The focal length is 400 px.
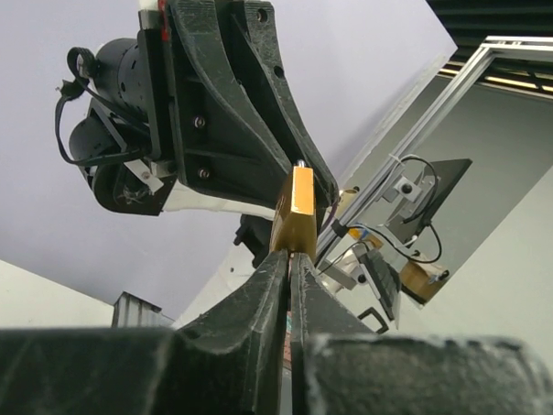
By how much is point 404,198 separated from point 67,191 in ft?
2.239

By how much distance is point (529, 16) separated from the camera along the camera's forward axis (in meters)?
2.449

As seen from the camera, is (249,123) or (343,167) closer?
(249,123)

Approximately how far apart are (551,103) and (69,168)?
331.8 cm

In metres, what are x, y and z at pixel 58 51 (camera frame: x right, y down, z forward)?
(-0.355, -0.254, 0.674)

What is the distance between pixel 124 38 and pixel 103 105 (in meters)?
0.058

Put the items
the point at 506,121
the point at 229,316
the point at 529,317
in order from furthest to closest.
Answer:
the point at 506,121 > the point at 529,317 > the point at 229,316

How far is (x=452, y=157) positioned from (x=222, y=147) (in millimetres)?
3451

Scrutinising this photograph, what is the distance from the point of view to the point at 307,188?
16.0cm

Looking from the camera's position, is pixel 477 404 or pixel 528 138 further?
pixel 528 138

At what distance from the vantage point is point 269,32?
226mm

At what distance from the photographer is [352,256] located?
3.082 feet

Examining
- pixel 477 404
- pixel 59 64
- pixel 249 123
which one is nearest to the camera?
pixel 477 404

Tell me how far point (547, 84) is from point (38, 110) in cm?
347.5

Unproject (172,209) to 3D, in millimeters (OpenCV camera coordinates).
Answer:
(-89, 2, 351)

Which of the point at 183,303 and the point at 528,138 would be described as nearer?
the point at 183,303

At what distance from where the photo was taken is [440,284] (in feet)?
9.016

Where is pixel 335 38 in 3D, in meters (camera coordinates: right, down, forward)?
(0.126, -0.355, 0.832)

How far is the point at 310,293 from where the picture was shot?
9.8 centimetres

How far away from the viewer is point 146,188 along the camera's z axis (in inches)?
11.98

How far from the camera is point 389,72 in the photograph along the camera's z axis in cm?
90.4

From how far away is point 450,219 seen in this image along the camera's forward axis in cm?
296.1

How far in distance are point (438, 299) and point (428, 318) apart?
0.150m
